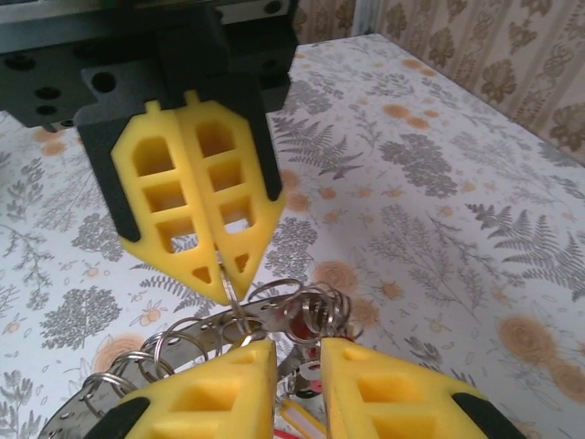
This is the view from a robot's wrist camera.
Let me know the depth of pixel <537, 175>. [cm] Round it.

46 centimeters

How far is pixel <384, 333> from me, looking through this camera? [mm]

305 millimeters

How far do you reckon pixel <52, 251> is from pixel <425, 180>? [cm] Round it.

42 centimeters

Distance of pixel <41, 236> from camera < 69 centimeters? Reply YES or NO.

YES

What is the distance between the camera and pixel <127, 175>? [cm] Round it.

10 centimeters

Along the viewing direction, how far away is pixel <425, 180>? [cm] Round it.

44 centimeters

